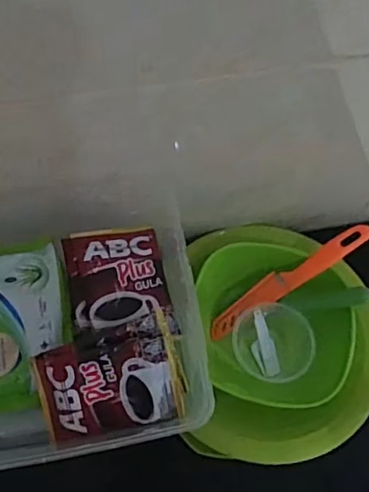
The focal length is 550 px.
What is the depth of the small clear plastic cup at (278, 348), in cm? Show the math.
Edges: (232, 342), (316, 342)
Real size ~ 8.2 cm
Apparent size = 316 - 232 = 84 px
Distance from the camera = focal length * real size / apparent size = 550 * 8.2 / 84 = 53.7 cm
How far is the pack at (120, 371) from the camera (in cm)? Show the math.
Edges: (39, 395), (179, 359)
Real size ~ 11.1 cm
Apparent size = sqrt((179 - 39)**2 + (395 - 359)**2) = 145 px
Distance from the camera = focal length * real size / apparent size = 550 * 11.1 / 145 = 42.1 cm
